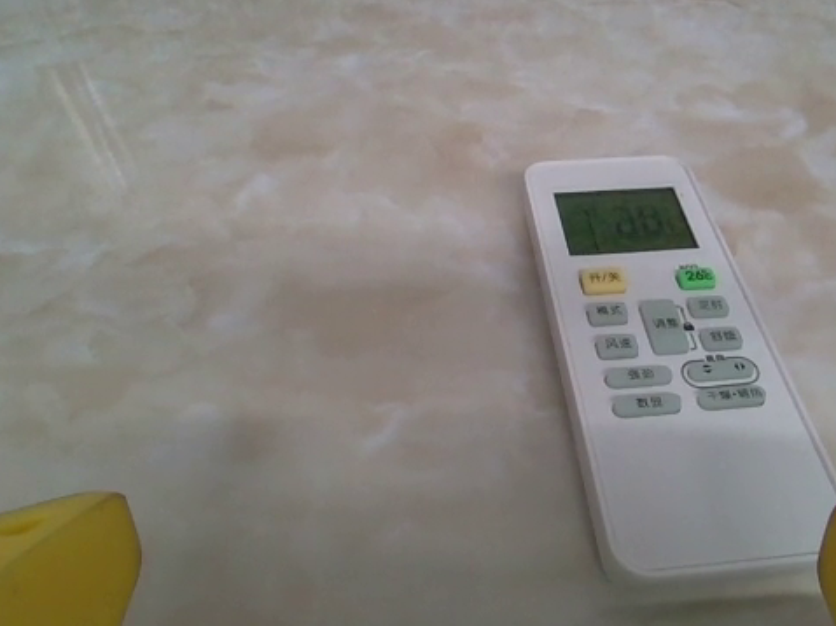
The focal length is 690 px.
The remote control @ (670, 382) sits seventeen centimetres from the camera.
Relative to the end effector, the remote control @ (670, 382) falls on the right.
